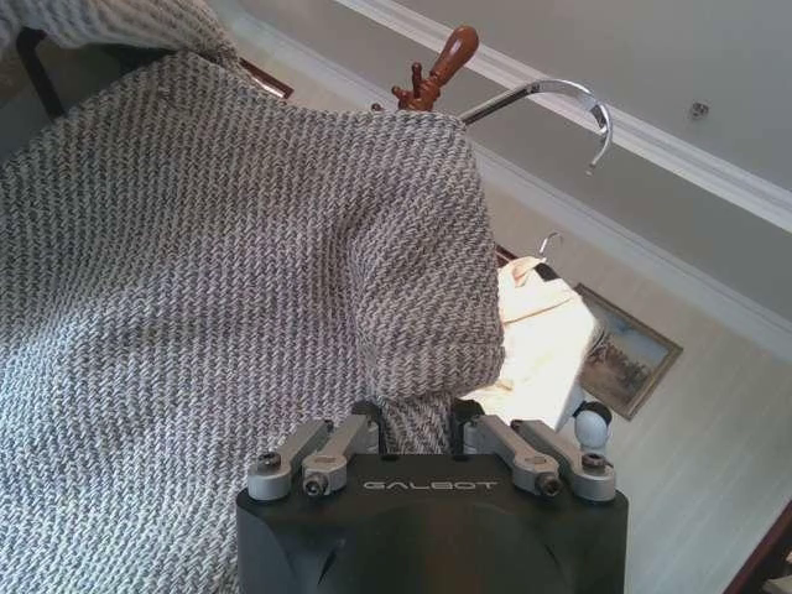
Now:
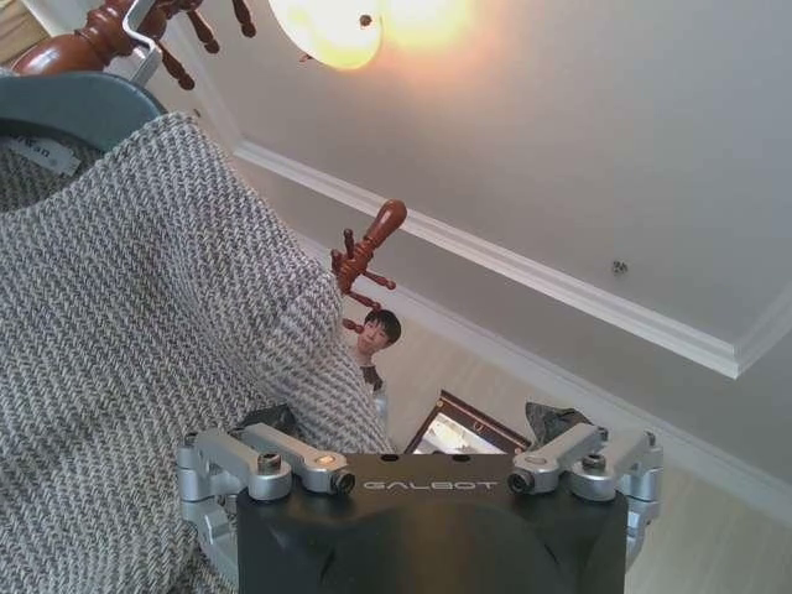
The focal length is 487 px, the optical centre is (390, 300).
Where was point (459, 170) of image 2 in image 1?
out of view
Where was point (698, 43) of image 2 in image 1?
out of view
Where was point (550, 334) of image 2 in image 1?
[603, 183]
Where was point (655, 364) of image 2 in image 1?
[713, 218]
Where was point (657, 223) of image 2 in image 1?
[762, 56]
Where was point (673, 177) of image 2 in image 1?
out of view
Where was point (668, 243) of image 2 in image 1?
[768, 81]
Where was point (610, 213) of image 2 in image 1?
[705, 43]
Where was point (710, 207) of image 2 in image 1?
out of view
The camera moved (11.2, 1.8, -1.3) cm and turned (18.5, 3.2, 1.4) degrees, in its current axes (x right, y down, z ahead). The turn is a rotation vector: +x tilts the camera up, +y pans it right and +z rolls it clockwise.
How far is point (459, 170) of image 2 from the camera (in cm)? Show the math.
Same point in image 1: out of view, so can't triangulate
Depth: about 273.1 cm
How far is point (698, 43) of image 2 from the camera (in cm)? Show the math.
Same point in image 1: out of view, so can't triangulate
Depth: about 150.4 cm
